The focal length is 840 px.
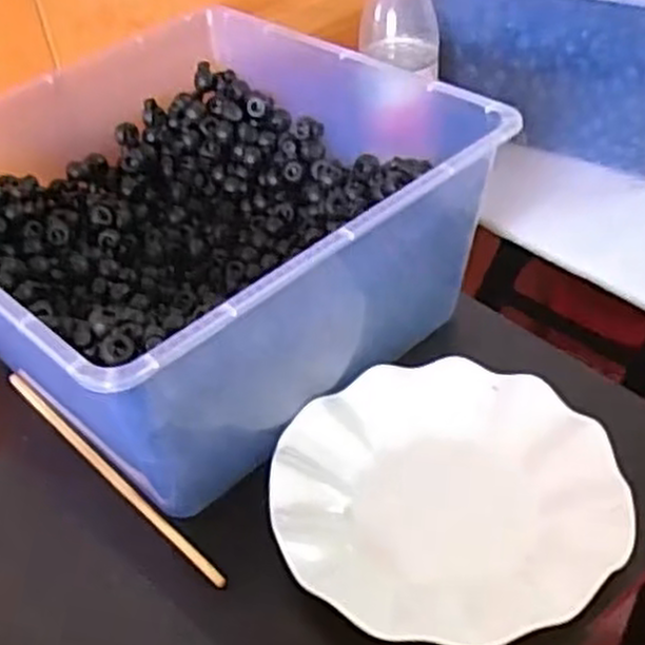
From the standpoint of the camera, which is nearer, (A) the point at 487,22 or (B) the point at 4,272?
(B) the point at 4,272

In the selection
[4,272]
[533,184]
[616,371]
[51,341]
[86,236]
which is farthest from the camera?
[616,371]

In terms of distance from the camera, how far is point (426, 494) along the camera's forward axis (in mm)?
465

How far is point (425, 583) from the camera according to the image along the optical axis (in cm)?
42.1

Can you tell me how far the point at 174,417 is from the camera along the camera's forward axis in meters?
0.412

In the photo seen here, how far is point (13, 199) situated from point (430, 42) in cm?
34.2

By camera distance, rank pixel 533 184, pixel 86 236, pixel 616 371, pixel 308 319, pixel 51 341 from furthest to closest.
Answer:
pixel 616 371
pixel 533 184
pixel 86 236
pixel 308 319
pixel 51 341

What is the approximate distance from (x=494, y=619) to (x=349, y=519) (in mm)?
97

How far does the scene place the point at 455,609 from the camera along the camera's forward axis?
1.327 ft

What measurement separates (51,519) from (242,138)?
0.317 meters

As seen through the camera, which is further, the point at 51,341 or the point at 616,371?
the point at 616,371

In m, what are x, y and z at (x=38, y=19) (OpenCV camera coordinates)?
(-0.204, -0.216, 0.615)

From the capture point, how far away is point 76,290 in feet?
1.827

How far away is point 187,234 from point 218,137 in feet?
0.270

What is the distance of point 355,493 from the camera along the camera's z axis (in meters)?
0.467

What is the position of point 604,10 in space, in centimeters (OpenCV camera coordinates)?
(19.9, -21.9, 61.5)

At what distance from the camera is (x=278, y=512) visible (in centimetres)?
44.8

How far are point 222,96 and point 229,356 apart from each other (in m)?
0.313

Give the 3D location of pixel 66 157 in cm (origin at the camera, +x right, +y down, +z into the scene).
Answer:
(-18.7, -12.0, 62.2)

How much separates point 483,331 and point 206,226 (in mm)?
217

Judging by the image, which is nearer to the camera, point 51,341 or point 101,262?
point 51,341

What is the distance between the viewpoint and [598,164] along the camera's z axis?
0.678 metres

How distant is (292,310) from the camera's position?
43.3 cm
